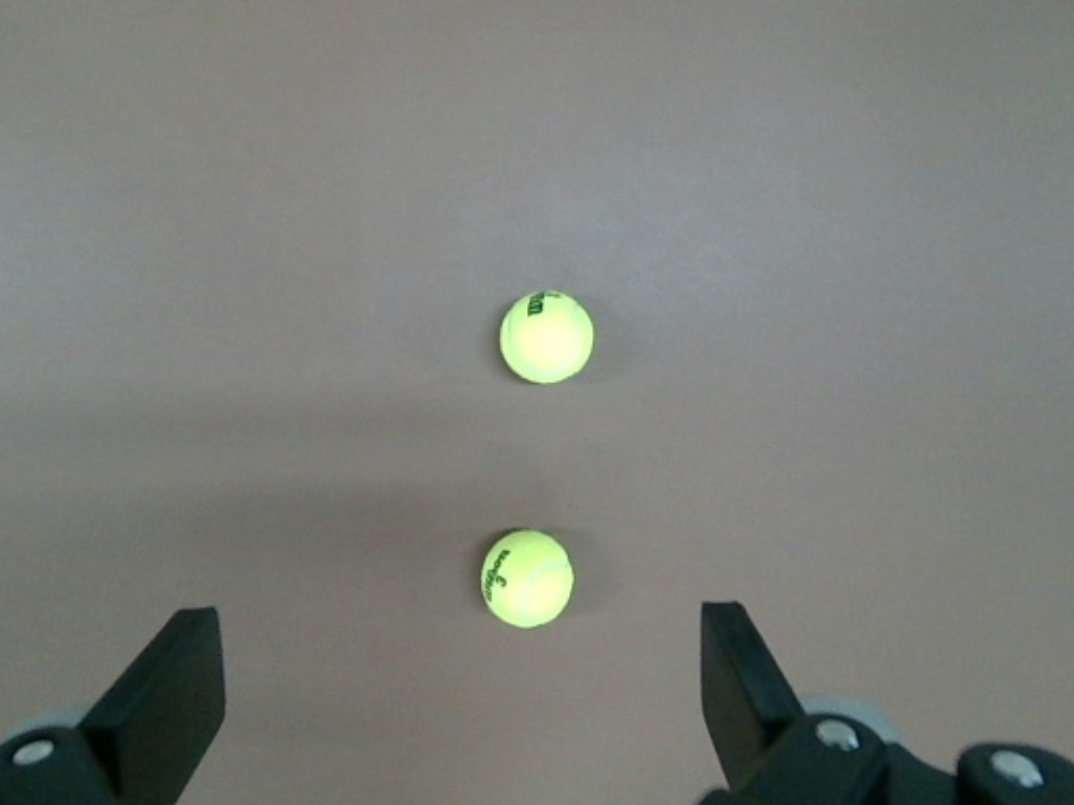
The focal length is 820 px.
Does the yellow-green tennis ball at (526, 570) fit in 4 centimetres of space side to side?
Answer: No
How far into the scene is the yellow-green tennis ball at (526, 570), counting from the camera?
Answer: Roughly 57.5 centimetres
